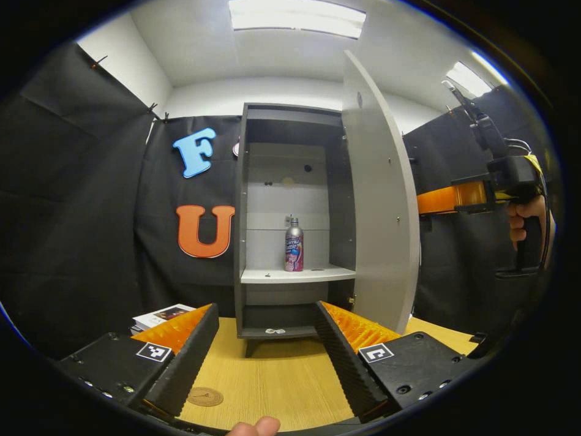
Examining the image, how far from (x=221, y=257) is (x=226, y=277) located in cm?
10.6

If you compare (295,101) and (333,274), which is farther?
(295,101)

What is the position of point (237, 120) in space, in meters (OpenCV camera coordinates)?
(-0.338, -0.738, 1.114)

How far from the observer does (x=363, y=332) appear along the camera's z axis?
98mm

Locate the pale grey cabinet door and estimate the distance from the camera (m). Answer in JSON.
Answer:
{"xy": [378, 199], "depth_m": 0.418}

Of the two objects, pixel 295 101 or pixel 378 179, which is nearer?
pixel 378 179

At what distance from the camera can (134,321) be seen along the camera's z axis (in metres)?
0.40

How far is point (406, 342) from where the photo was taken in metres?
0.07

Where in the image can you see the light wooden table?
(274,383)

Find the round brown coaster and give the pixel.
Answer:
(205, 397)

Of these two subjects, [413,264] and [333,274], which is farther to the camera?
[333,274]

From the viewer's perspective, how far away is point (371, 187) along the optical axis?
45.3cm

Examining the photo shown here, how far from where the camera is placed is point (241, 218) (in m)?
0.54

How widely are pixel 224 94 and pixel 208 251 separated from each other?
1729 mm

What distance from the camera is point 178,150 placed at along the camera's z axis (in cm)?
97.1

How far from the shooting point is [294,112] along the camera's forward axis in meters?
0.60

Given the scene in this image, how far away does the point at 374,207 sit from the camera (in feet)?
1.44

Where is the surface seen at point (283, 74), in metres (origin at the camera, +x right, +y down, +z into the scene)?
(-0.023, -1.803, 1.610)

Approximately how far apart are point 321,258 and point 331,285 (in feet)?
0.42

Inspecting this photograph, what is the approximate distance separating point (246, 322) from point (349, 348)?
561 mm

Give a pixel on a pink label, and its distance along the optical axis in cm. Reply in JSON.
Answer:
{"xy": [294, 245], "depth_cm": 63.0}
